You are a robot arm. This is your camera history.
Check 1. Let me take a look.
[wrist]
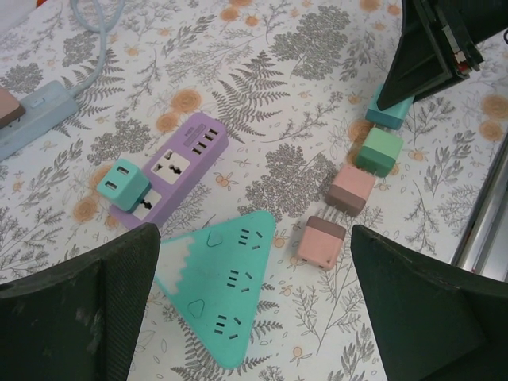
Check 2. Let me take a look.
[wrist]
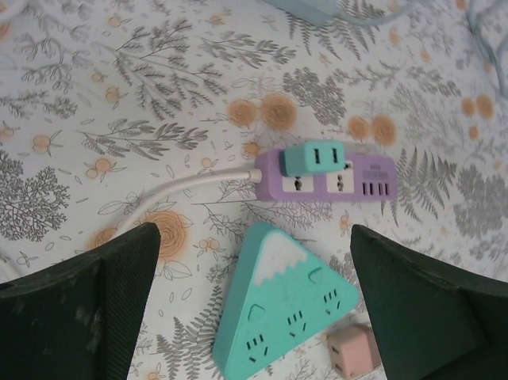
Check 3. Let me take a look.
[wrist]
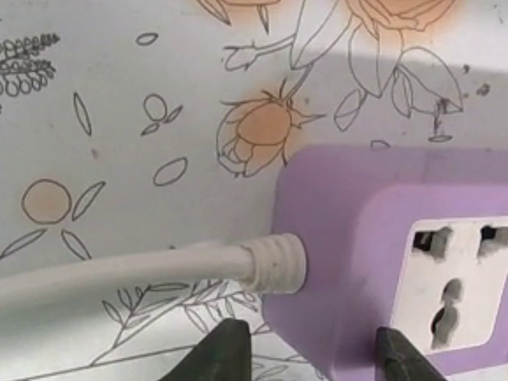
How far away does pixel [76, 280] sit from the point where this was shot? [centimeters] 14.4 centimeters
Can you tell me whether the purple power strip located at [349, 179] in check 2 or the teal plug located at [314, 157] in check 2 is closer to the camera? the teal plug
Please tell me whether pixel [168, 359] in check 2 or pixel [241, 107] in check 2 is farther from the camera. pixel [241, 107] in check 2
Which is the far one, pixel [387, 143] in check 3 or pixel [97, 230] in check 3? pixel [387, 143] in check 3
